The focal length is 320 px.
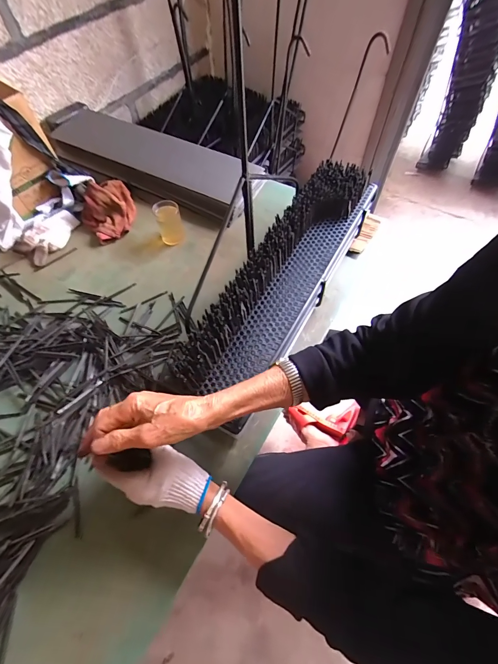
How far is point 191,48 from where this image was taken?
1405 millimetres

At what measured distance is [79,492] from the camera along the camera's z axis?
0.48m

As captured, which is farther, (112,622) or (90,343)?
(90,343)

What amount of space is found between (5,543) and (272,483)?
0.39 meters

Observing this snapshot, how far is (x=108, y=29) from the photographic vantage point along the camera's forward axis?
3.461 feet

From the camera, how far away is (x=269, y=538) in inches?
14.87

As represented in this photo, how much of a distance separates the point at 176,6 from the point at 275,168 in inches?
23.32

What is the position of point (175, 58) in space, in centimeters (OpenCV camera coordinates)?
(-30.0, -111.8, 129.7)

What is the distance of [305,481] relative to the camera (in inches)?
21.19

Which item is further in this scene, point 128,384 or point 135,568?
point 128,384

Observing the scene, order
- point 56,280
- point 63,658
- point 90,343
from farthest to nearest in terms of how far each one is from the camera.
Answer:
point 56,280 > point 90,343 > point 63,658

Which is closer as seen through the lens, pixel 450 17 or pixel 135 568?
pixel 135 568

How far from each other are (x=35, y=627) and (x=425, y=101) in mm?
2542

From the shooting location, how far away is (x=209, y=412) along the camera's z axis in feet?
1.18

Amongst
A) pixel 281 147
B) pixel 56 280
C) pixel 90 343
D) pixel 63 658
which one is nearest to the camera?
pixel 63 658

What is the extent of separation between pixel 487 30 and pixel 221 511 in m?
1.84

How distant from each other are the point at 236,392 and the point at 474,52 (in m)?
1.76

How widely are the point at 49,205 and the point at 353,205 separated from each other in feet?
2.38

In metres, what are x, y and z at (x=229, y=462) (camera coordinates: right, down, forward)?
(-0.032, 0.210, 0.511)

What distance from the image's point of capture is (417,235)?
157.1cm

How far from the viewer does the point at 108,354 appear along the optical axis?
594 millimetres

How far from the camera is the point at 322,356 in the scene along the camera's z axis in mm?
407

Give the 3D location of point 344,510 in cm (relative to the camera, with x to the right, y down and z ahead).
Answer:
(14.9, 27.9, 49.6)
